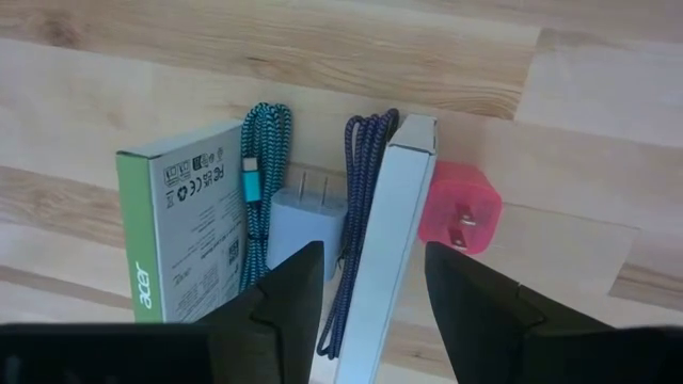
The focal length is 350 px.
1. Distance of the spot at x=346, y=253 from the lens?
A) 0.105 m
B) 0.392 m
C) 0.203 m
C) 0.203 m
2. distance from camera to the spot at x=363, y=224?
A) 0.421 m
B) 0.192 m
B) 0.192 m
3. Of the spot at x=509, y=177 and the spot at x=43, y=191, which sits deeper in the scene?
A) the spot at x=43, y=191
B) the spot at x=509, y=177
A) the spot at x=43, y=191
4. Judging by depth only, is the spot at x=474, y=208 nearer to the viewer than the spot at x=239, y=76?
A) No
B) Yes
B) Yes
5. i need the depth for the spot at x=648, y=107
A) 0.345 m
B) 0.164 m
B) 0.164 m
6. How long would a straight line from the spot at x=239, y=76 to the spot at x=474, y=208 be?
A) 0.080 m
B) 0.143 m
B) 0.143 m
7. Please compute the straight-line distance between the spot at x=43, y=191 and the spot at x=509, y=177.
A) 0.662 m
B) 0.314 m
B) 0.314 m
